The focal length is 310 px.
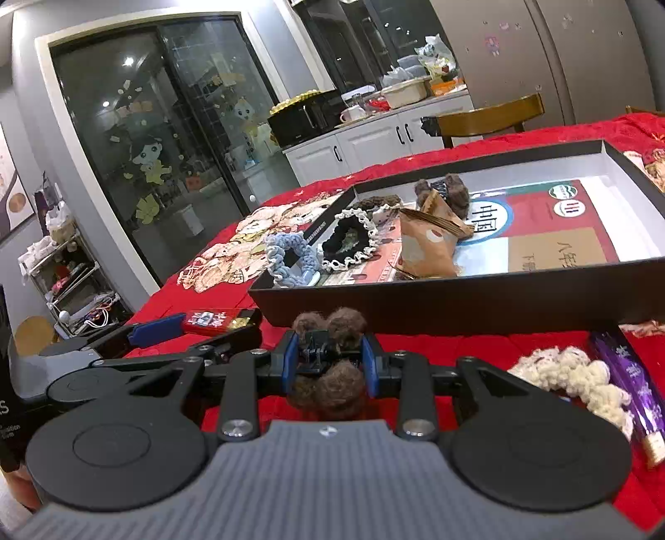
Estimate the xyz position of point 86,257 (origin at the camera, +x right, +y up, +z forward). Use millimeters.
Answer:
(-1315, 36, 1295)

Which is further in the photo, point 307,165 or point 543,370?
point 307,165

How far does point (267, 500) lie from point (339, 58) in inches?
101.34

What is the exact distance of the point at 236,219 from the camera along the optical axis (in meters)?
2.01

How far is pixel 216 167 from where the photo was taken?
187.5cm

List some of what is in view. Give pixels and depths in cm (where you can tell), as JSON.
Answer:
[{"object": "brown fuzzy hair clip", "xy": [328, 353], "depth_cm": 13.0}, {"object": "purple wrapper", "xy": [632, 374]}, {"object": "cream scrunchie", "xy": [574, 380], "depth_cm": 9.7}, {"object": "blue scrunchie", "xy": [289, 260]}]

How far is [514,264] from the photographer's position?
0.617 feet

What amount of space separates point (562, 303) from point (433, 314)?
0.07 metres

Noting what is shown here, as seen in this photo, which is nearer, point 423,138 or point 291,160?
point 423,138

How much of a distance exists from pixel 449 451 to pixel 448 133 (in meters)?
1.16

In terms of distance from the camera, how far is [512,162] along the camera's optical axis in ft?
0.92

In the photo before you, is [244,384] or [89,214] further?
[89,214]

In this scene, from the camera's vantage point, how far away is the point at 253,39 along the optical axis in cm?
202.5

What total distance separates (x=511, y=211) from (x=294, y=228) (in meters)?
0.32

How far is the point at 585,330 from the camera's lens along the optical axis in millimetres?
122

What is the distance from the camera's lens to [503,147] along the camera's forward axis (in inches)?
16.32

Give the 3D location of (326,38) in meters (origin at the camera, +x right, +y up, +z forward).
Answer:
(-0.030, 1.764, 1.954)

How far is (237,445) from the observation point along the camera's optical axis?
0.164 feet
